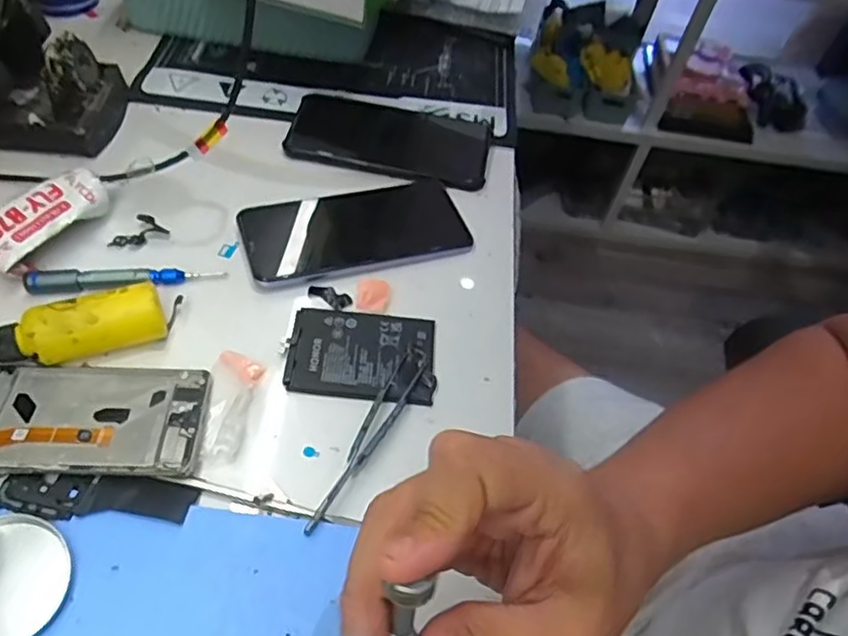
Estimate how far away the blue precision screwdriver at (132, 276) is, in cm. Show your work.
Edges: (22, 280), (226, 276)
True span across the line of sight ≈ 13.8 cm
Span in pixels = √((226 − 22)² + (280 − 276)²) = 204 px
Focal length ≈ 640 px
Depth = focal length × true span ÷ span in pixels = 640 × 13.8 ÷ 204 = 43.3 cm
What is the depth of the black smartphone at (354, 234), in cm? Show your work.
Edges: (244, 251), (462, 217)
True span across the line of sight ≈ 16.3 cm
Span in pixels = √((462 − 244)² + (251 − 217)²) = 221 px
Depth = focal length × true span ÷ span in pixels = 640 × 16.3 ÷ 221 = 47.2 cm
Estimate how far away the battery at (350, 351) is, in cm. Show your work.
Edges: (287, 349), (433, 363)
True span across the line of sight ≈ 9.4 cm
Span in pixels = √((433 − 287)² + (363 − 349)²) = 147 px
Depth = focal length × true span ÷ span in pixels = 640 × 9.4 ÷ 147 = 40.9 cm
